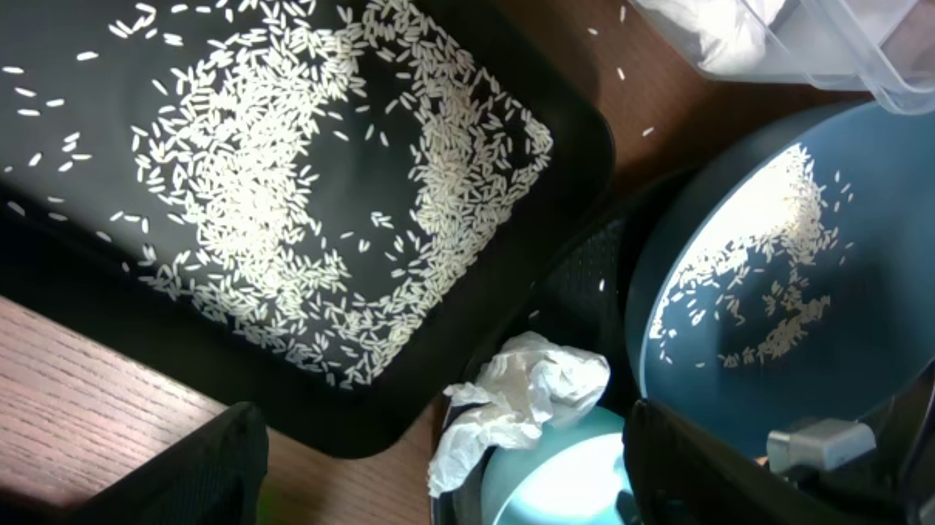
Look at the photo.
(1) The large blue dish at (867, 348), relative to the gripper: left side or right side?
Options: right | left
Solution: right
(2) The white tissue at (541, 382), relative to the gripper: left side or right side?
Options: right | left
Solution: right
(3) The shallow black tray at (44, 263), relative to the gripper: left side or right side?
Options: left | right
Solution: left
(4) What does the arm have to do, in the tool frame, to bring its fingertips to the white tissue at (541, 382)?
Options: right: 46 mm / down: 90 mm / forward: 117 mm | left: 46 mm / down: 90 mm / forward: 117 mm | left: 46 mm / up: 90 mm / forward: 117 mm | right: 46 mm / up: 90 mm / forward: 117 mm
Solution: right: 46 mm / down: 90 mm / forward: 117 mm
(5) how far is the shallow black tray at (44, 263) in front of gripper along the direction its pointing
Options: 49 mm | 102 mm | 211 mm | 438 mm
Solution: 102 mm
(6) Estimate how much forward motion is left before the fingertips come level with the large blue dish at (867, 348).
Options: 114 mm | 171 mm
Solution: 171 mm
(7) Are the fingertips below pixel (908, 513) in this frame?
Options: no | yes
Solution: no
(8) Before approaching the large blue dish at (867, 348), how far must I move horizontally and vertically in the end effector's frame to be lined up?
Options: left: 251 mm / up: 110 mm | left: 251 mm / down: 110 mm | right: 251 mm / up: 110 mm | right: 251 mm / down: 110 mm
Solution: right: 251 mm / down: 110 mm
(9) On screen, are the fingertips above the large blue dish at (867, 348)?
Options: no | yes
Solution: no
